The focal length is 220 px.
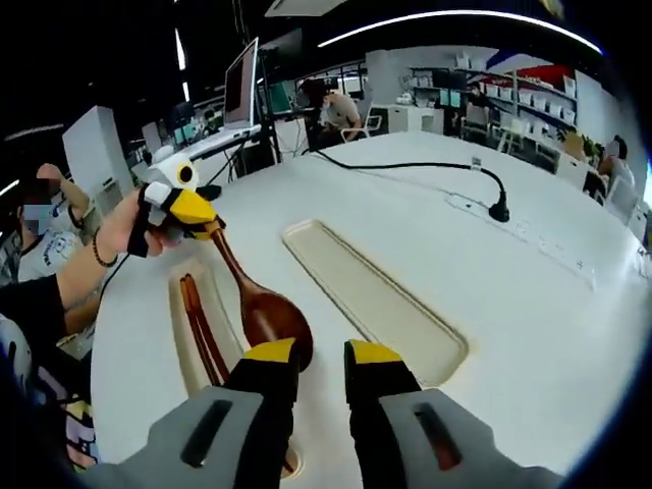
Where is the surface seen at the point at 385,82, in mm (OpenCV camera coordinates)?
(1494, -3871, 3907)

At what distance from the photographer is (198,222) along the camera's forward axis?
18.1cm

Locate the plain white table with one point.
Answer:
[530, 306]

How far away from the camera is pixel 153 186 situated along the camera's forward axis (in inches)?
6.61

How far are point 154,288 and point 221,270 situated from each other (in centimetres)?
11.4

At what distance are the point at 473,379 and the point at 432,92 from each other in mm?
5062

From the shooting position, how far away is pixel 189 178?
0.809 feet

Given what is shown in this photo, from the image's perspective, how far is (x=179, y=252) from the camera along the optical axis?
286 mm

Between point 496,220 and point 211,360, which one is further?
point 496,220

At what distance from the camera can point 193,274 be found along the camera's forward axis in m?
0.23

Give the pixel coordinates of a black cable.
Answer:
(413, 162)

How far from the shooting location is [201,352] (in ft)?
0.48

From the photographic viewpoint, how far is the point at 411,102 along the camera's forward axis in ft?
9.98

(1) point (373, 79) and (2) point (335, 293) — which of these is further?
(1) point (373, 79)

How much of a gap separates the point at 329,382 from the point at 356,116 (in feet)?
7.41

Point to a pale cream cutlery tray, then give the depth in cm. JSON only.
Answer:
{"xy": [184, 346], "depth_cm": 15.3}

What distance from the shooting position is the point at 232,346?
0.511 ft

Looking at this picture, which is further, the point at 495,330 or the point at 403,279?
the point at 403,279

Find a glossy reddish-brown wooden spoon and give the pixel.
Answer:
(267,315)

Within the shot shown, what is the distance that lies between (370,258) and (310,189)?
0.704 ft

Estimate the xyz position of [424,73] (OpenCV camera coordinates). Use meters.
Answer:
(2.210, -3.717, 3.197)
